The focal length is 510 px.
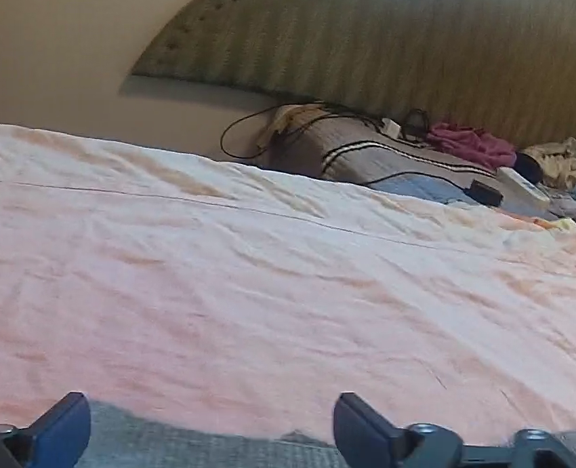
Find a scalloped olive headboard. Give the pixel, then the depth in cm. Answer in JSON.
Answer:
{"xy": [422, 18], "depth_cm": 130.8}

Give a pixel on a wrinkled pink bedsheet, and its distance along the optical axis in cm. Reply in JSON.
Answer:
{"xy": [150, 270], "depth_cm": 33.8}

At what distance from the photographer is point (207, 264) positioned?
368 mm

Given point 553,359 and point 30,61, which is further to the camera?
point 30,61

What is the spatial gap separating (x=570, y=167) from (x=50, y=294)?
5.438 feet

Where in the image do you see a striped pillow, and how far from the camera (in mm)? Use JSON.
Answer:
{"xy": [362, 154], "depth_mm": 982}

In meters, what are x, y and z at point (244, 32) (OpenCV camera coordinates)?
(-0.091, -0.493, 1.175)

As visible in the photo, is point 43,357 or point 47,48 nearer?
point 43,357

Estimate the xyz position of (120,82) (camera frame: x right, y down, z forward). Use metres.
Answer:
(-0.391, -0.372, 1.146)

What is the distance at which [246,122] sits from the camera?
1270 millimetres

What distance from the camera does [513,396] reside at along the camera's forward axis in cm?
32.1

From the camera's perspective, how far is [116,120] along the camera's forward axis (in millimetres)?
1184

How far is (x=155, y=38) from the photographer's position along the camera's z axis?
3.686 ft

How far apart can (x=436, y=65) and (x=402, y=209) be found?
0.945 m

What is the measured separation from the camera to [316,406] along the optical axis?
26.3 centimetres

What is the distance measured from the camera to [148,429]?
20.7 cm

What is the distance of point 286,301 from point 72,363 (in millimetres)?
160

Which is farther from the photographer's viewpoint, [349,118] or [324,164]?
[349,118]

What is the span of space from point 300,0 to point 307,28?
0.075 m

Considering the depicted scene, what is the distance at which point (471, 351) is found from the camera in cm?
36.0
